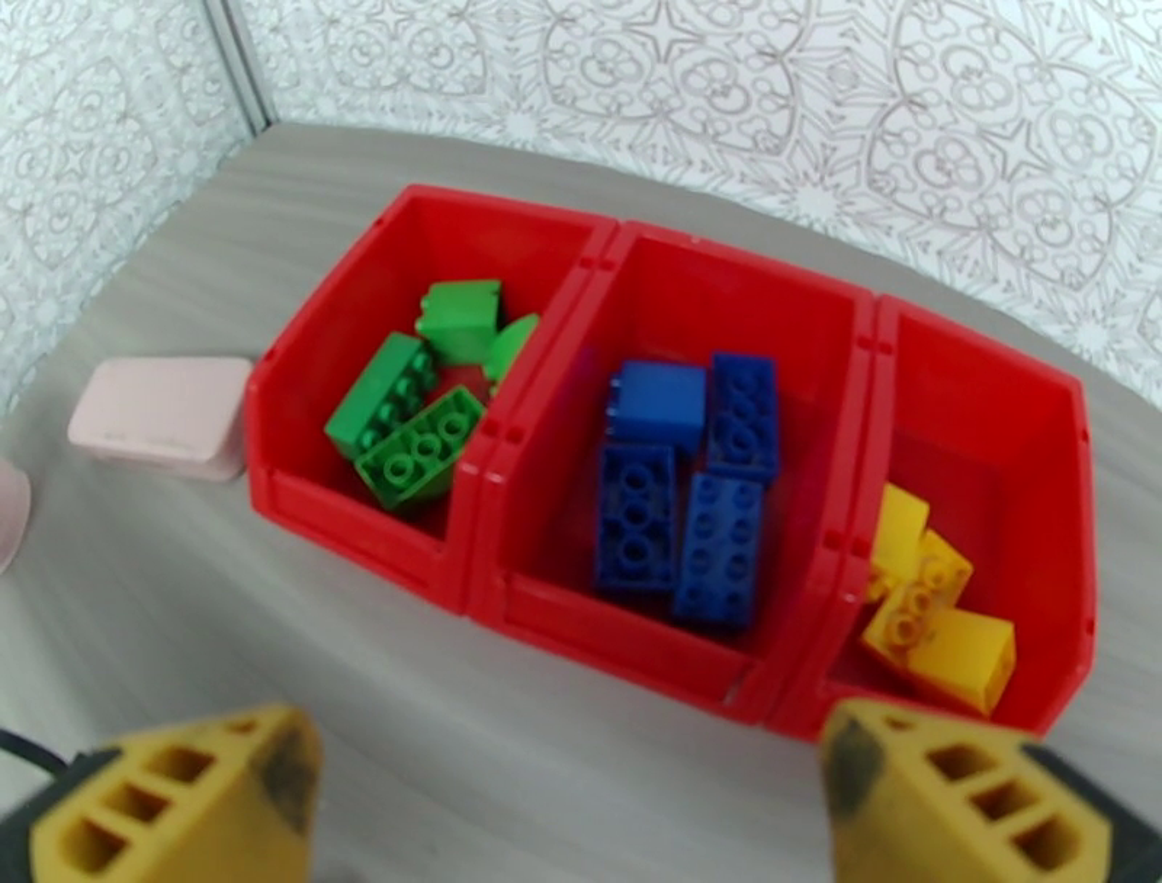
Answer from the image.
If the yellow brick near x=962, y=657 were turned to face the small blue brick near x=639, y=477, would it be facing to the right or left in the photo?
Left.
Which direction, right or left in the image, do you nudge the green studded brick near x=462, y=311 to move it nearer the small blue brick near x=639, y=477?
Right.
If a printer prints this photo starting from its bottom edge, which of the small blue brick near x=639, y=477 or the yellow brick near x=962, y=657 gets printed first?
The yellow brick.
If this photo were flipped left to right, would the yellow brick near x=962, y=657 appear to the right or left of the green studded brick near x=462, y=311?
Left.
Scanning the photo bottom row first and moving up, which gets encountered later, the small blue brick near x=639, y=477 or the yellow brick near x=962, y=657?
The small blue brick.
